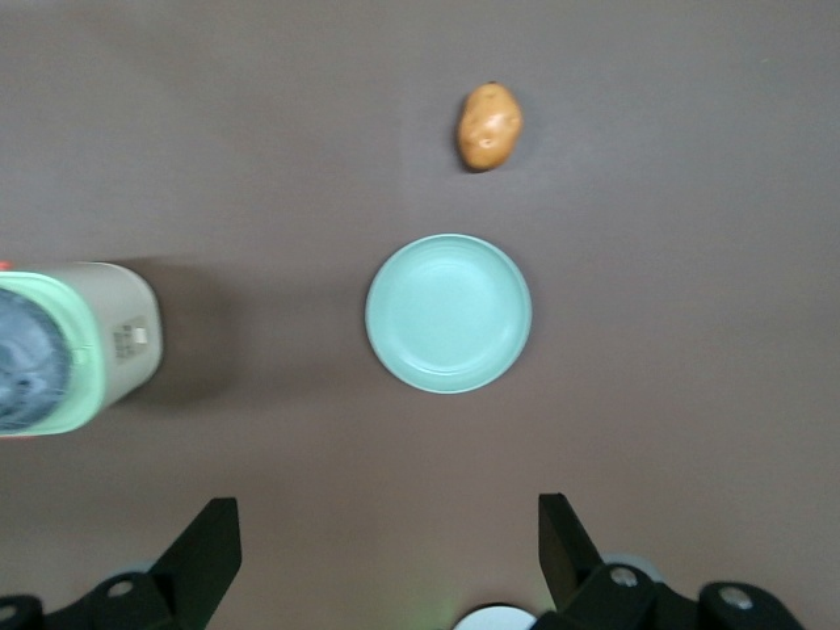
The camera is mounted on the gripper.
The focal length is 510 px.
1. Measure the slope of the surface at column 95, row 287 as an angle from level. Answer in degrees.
85
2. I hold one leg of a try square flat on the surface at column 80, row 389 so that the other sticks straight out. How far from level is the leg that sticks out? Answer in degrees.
45
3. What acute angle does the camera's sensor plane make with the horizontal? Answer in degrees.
11
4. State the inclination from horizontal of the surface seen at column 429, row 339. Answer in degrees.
1
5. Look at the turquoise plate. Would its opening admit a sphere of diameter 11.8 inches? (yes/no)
no
